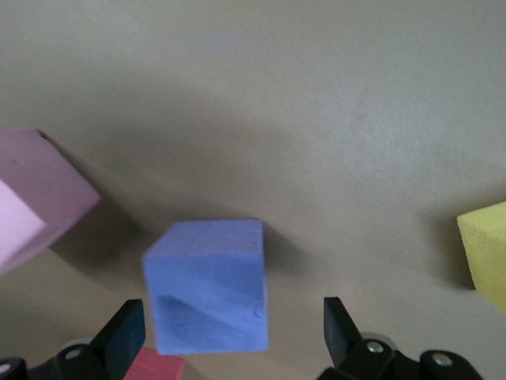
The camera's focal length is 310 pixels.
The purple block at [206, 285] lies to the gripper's left.
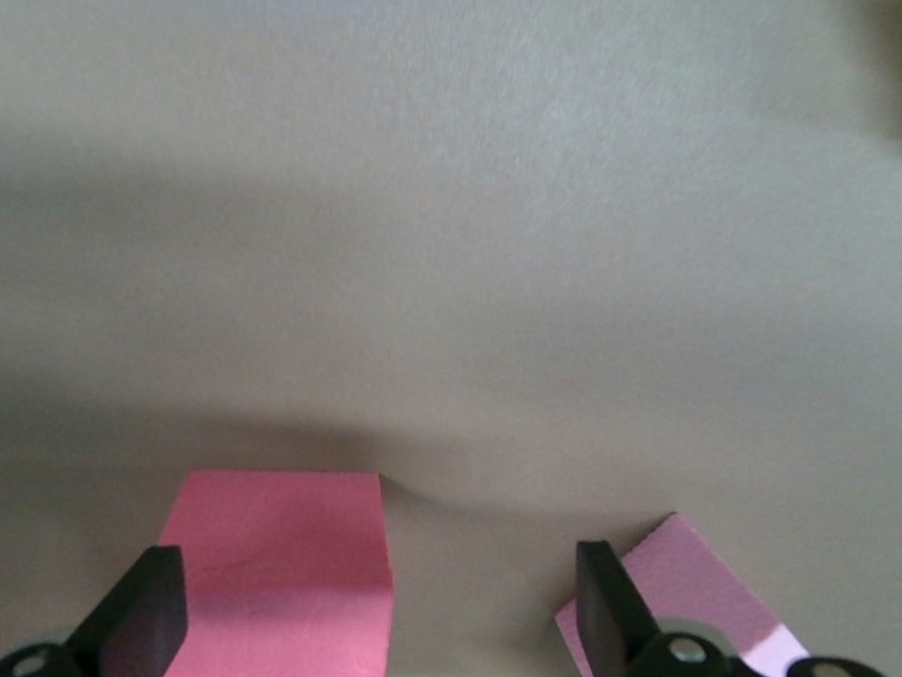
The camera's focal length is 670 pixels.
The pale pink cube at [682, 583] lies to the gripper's right.
